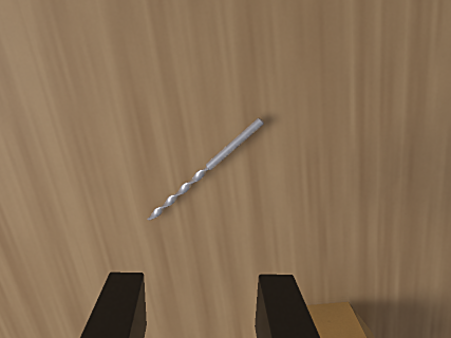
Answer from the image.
To face the drill bit located at (210, 165) head-on, the hand should translate three millimetres right and seventeen millimetres up.
To face pixel (434, 74) head-on, the hand should translate eighty-two millimetres right and fifty-one millimetres up.
The forward distance from the fingertips along the approach axis to the drill bit located at (210, 165) is fifty-two millimetres.
The separation between the fingertips and pixel (86, 271) measures eighty-three millimetres.
